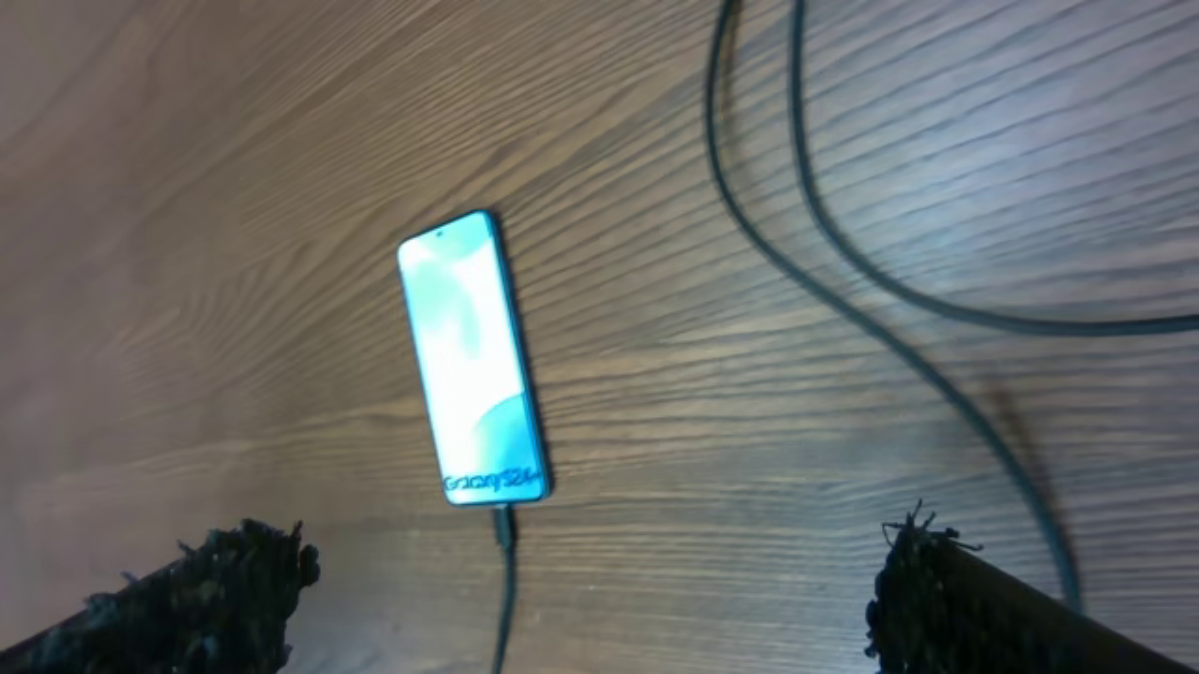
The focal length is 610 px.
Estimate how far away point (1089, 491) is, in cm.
20.7
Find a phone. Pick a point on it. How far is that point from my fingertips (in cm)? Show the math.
Where the fingertips would meet: pixel (592, 557), depth ≈ 9.5 cm
Phone: pixel (459, 300), depth ≈ 33.6 cm
Forward = object depth - fingertip depth = 33.6 - 9.5 = 24.1 cm
Right of the fingertips ≈ -7.4 cm
Down from the fingertips ≈ -5.3 cm
Distance = √(forward² + right² + down²) = √(24.1² + (-7.4)² + (-5.3)²) = 25.8 cm
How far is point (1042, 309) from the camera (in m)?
0.21
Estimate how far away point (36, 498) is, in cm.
71.4
